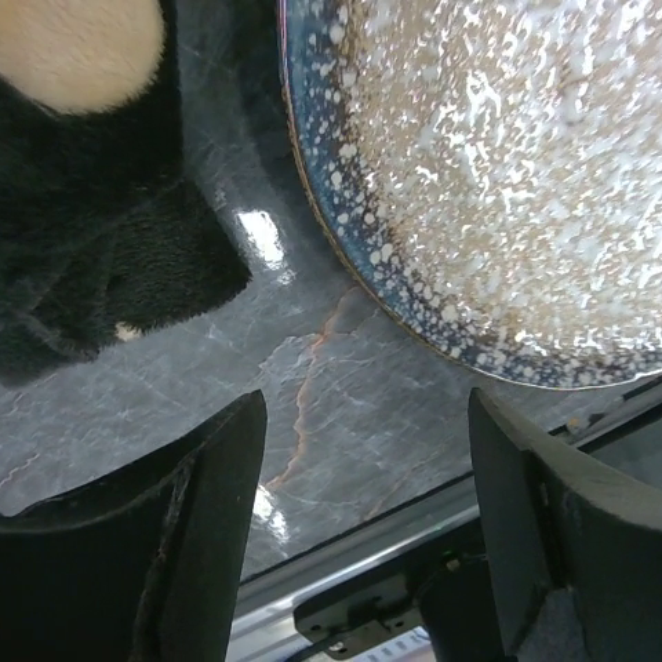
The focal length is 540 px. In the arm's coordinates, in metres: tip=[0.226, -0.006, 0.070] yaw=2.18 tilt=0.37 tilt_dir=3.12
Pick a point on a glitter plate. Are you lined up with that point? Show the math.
Glitter plate: pixel (331, 171)
Spot straight below the gripper: (329, 290)
Error right in the image ≈ 0.000 m
Error up in the image ≈ 0.050 m
Image right, in the arm's axes = (cos(yaw), sin(yaw)) = (cos(2.18), sin(2.18)) = (-0.572, 0.820)
Image up, in the arm's axes = (-sin(yaw), cos(yaw)) = (-0.820, -0.572)
Move = error right × image right + error up × image up = 0.000 × (-0.572, 0.820) + 0.050 × (-0.820, -0.572) = (-0.041, -0.029) m
New position = tip + move = (0.226, -0.006) + (-0.041, -0.029) = (0.185, -0.035) m
Distance to move = √((-0.041)² + (-0.029)²) = 0.050 m
Lined up (within 0.02 m)? 0.050 ≥ 0.02, so no
